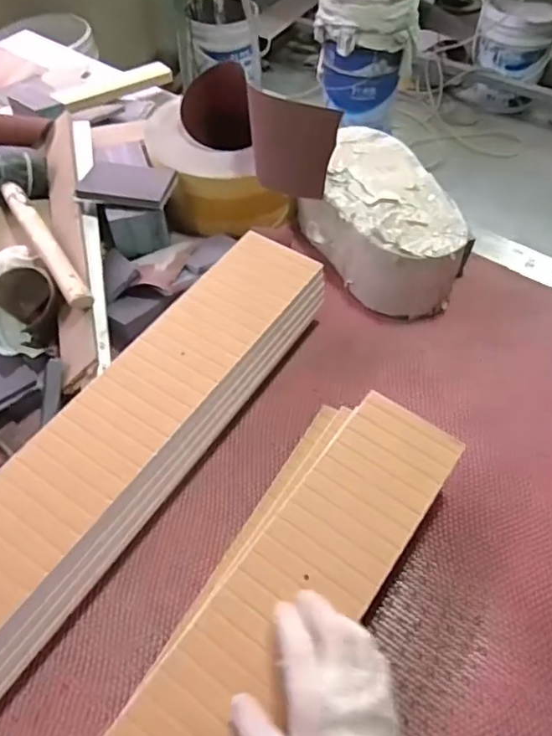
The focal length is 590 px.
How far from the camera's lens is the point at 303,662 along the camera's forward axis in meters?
0.440

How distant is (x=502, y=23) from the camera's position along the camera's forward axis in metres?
1.878

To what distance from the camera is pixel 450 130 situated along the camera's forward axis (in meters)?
2.020

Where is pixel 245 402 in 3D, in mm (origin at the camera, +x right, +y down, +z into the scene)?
(-35, 40, 689)

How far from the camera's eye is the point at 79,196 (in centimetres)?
78.2

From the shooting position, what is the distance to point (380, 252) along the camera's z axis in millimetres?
730

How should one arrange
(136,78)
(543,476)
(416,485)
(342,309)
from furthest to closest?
(136,78) > (342,309) > (543,476) > (416,485)

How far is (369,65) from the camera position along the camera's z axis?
1748 mm

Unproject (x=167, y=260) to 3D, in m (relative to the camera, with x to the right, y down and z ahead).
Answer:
(-0.147, -0.145, 0.795)

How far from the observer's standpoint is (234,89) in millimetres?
855

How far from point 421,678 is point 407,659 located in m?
0.020

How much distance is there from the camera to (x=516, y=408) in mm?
706

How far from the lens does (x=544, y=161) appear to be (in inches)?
76.44

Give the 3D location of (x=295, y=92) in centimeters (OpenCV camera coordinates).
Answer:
(7.7, -109.2, 230.2)

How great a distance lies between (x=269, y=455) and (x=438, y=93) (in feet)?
5.979

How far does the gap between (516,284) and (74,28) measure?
55.09 inches

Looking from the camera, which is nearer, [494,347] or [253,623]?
[253,623]

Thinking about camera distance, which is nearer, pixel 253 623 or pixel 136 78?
pixel 253 623

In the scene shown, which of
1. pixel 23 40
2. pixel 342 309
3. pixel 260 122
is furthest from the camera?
pixel 23 40

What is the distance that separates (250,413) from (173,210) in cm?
34.5

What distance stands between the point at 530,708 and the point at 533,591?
0.349 ft

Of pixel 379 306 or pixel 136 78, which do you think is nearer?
pixel 379 306

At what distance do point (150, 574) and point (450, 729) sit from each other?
318mm
